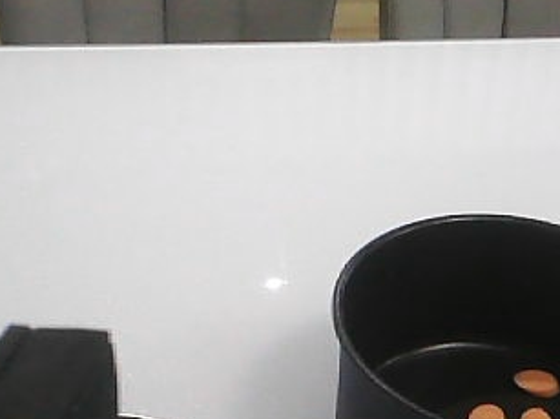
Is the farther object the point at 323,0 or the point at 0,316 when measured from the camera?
the point at 323,0

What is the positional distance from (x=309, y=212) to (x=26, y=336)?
54.4 cm

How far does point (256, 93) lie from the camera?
2.711 feet

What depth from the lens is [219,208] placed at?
64.9 centimetres

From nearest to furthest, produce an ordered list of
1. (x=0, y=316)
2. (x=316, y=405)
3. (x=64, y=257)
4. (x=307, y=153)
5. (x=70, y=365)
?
(x=70, y=365), (x=316, y=405), (x=0, y=316), (x=64, y=257), (x=307, y=153)

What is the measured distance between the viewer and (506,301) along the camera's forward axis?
0.492m

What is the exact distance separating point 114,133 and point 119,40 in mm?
662

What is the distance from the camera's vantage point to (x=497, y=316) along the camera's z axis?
50.0 cm

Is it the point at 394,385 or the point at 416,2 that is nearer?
the point at 394,385

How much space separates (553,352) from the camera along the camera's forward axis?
0.487m

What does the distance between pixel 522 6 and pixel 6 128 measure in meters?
0.927

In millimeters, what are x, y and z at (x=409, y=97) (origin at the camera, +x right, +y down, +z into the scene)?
(121, -105, 829)

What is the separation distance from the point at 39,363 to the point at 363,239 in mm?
523

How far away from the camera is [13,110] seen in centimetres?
78.1

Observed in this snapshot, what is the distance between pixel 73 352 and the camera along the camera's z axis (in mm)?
101

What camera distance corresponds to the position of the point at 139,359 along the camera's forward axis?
508 millimetres

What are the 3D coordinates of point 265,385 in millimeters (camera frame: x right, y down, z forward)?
(-7, 95, 490)

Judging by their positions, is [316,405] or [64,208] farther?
[64,208]

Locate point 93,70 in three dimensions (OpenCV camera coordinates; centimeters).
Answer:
(-17.2, -13.0, 86.0)

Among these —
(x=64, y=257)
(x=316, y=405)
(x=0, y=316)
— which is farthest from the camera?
(x=64, y=257)

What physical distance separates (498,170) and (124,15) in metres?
0.808

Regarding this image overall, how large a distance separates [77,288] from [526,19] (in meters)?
1.048

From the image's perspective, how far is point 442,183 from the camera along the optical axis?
0.687 m
